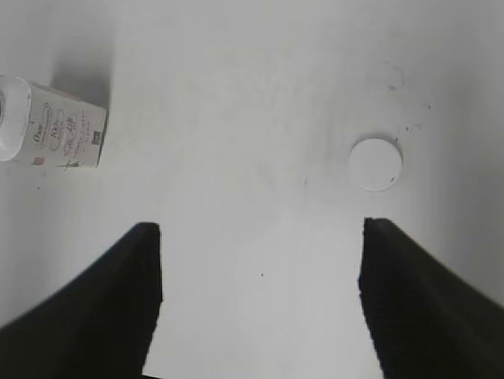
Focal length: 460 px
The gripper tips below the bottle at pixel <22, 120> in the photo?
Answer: Yes.
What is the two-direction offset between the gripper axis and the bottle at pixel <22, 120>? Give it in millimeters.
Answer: The sideways and vertical offset from the gripper's axis to the bottle at pixel <22, 120> is 154 mm left and 29 mm down.
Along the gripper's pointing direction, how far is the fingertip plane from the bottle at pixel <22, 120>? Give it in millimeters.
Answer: About 192 mm, forward only.
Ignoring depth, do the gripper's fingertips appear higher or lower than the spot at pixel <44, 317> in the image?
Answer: The gripper's fingertips are higher in the image.
